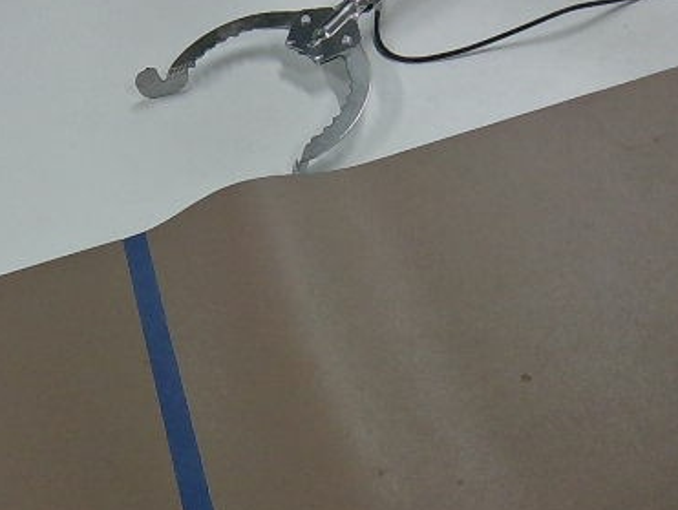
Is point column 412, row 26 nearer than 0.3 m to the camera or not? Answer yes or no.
No.
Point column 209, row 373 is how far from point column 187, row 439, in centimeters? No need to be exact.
3 cm.
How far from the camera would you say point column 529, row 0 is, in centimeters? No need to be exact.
59 cm.
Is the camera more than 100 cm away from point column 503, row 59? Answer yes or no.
No.
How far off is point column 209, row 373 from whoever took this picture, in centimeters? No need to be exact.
31 cm.
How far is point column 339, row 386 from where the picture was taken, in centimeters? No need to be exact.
30 cm.
